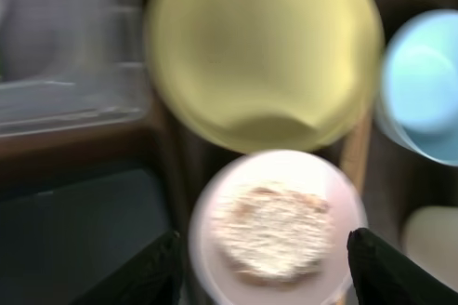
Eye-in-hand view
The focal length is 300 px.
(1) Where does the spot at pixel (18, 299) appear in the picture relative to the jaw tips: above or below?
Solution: below
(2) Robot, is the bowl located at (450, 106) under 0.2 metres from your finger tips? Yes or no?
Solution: no
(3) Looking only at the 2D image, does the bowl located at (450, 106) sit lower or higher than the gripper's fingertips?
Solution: higher
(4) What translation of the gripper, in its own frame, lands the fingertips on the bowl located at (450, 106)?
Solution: 0.171 metres to the right / 0.022 metres down / 0.188 metres forward
